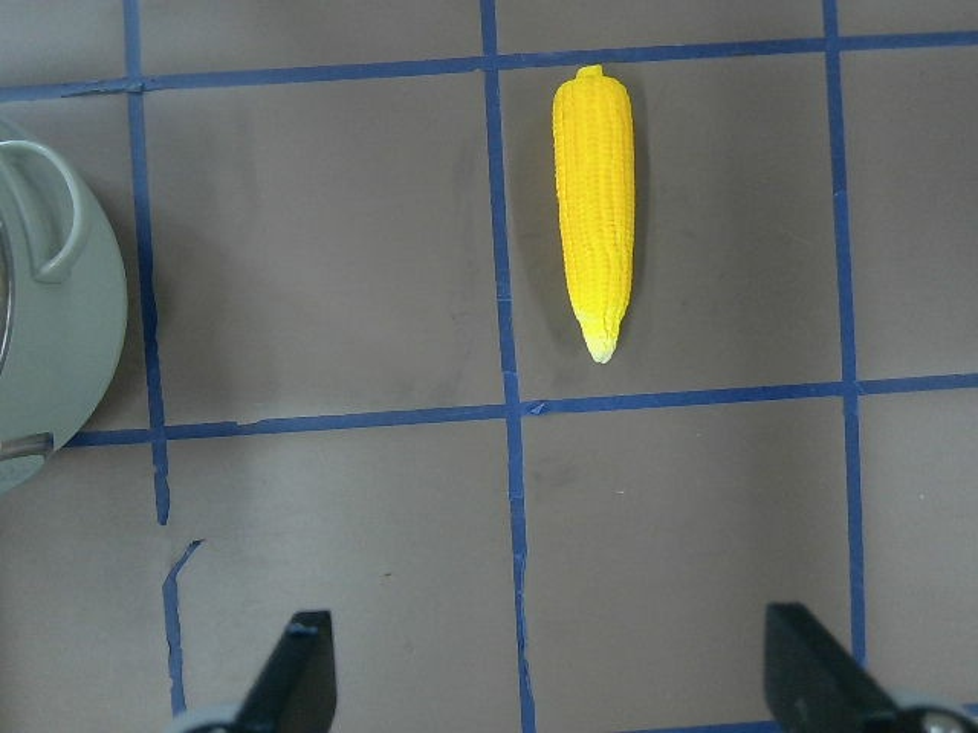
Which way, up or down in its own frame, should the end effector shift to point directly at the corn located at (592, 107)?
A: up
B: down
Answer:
A
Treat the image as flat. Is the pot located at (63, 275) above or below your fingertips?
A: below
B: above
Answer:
B
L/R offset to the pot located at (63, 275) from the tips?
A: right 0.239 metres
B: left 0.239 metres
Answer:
B
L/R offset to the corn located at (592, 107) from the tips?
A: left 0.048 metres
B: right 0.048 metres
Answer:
B
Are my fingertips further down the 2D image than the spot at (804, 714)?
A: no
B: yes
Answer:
A
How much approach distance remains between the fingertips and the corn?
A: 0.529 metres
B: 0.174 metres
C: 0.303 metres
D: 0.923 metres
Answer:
C
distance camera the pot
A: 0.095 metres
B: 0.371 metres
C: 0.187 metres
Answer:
B
